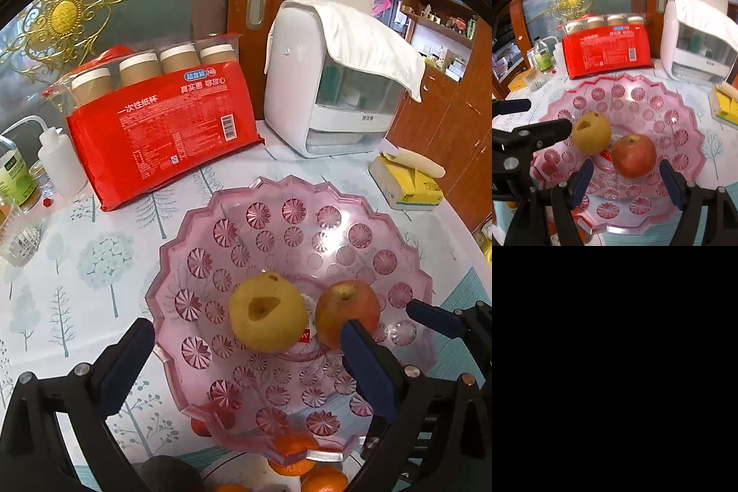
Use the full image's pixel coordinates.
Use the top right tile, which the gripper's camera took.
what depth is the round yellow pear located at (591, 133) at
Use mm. around 167 mm
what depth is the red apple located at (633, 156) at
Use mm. around 148 mm
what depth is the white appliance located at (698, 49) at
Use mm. around 223 mm
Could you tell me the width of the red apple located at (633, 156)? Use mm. around 64 mm
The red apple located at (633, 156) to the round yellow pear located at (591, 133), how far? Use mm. around 70 mm
